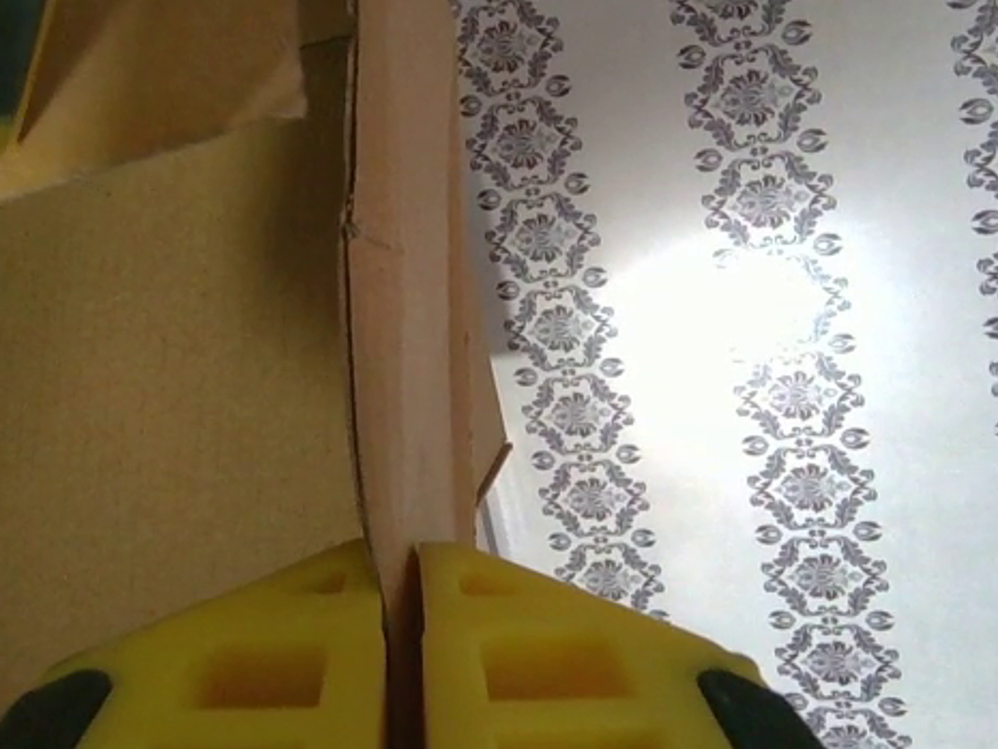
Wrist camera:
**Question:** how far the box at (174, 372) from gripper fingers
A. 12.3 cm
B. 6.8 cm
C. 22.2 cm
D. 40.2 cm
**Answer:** B.

